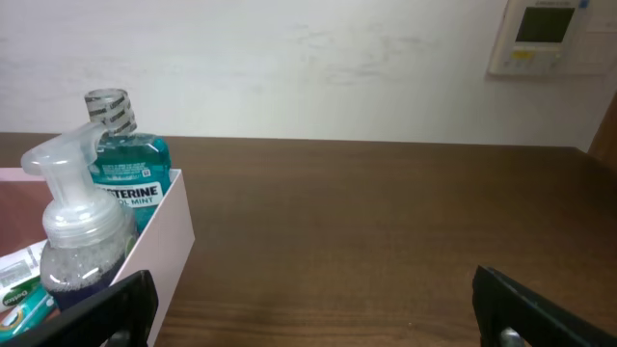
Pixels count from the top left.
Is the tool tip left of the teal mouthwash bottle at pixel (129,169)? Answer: No
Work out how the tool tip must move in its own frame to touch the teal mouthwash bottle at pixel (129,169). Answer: 159 mm left / 42 mm down / 182 mm forward
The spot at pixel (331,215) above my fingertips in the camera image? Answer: Yes
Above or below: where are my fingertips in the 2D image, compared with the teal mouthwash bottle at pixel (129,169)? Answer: Below
